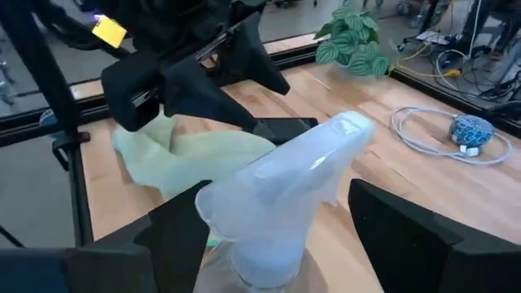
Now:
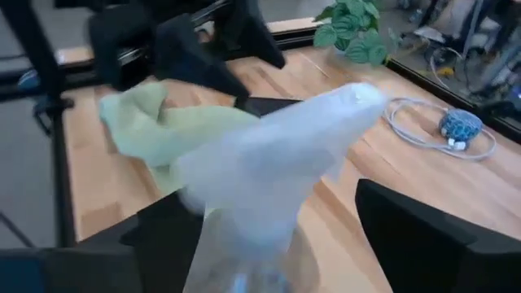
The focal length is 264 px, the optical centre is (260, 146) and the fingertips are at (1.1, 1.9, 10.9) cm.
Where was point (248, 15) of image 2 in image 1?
[250, 47]
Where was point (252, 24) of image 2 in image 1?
[255, 56]
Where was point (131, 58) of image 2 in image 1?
[143, 99]
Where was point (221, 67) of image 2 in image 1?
[228, 102]
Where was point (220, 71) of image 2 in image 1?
[228, 106]
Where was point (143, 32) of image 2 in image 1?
[153, 77]
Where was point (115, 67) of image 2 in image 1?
[129, 110]
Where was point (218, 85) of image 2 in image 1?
[226, 118]
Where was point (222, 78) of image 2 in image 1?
[230, 113]
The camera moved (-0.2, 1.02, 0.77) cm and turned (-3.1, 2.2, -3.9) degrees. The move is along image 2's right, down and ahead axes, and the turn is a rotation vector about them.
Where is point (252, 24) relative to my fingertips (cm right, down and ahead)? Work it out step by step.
Match in image 1: (255, 56)
Lens distortion: small
Without the rotation = (255, 56) rotated by (3.1, -2.2, 3.9) degrees = (251, 39)
Shift in y = 39 − 24 = 15 px
Pixels from centre = 39 − 146 = -107 px
Depth = (focal length × move down − pixels from centre × move ahead) / shift = (264 × 1.02 − (-107) × 0.77) / 15 = (269.28 − (-82.39)) / 15 = 351.67 / 15 = 23.4 cm
Right of the camera = (x − centre x) × depth / focal length = (252 − 260) × 23.4 / 264 = -0.7 cm
Down from the camera = (y − centre y) × depth / focal length = (24 − 146) × 23.4 / 264 = -10.8 cm
Offset = (right, down, depth) − fingertips = (-0.7, -10.8, 23.4) − (1.1, 1.9, 10.9) = (-1.8, -12.7, 12.5) cm
Between the fingers? no
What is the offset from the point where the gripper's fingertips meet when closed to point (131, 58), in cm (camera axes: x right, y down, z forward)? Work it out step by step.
Match in image 1: (143, 99)
Lens distortion: small
Without the rotation = (143, 99) rotated by (3.1, -2.2, 3.9) degrees = (133, 75)
Shift in y = 75 − 58 = 17 px
Pixels from centre = 75 − 146 = -71 px
Depth = (focal length × move down − pixels from centre × move ahead) / shift = (264 × 1.02 − (-71) × 0.77) / 17 = (269.28 − (-54.67)) / 17 = 323.95 / 17 = 19.1 cm
Right of the camera ≈ -9.5 cm
Down from the camera ≈ -6.5 cm
Offset = (right, down, depth) − fingertips = (-9.5, -6.5, 19.1) − (1.1, 1.9, 10.9) = (-10.6, -8.4, 8.2) cm
Between the fingers? no
